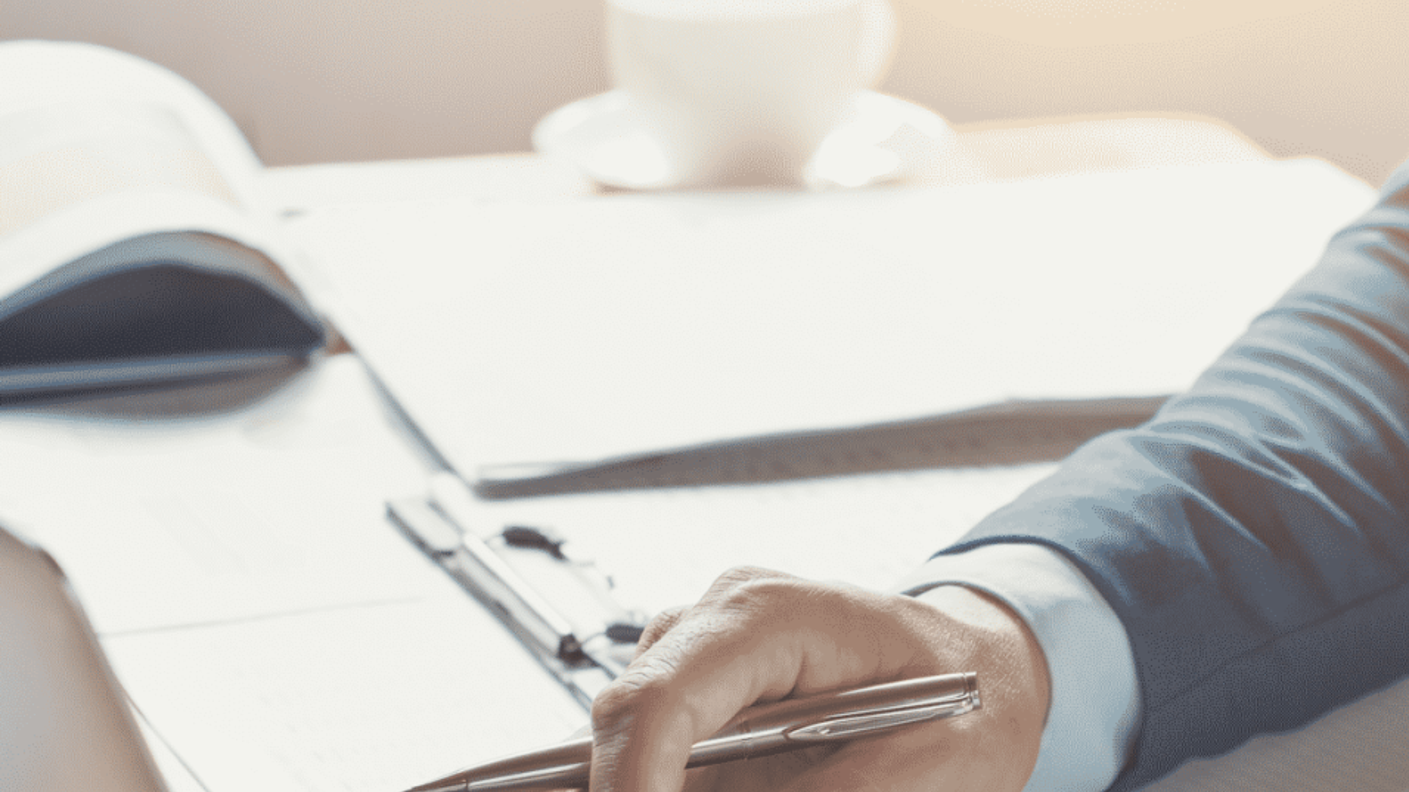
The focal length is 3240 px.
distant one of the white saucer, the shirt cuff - The white saucer
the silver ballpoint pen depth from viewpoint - 0.666 m
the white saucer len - 0.161 m
